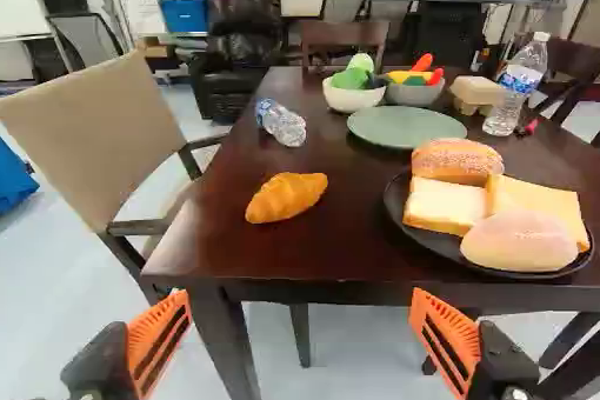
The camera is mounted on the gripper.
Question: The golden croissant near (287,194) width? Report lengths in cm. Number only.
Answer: 6.2

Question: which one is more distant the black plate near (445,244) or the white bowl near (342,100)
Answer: white bowl

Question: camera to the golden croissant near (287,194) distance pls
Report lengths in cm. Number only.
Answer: 37.6

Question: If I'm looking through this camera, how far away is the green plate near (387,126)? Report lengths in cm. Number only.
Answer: 64.4

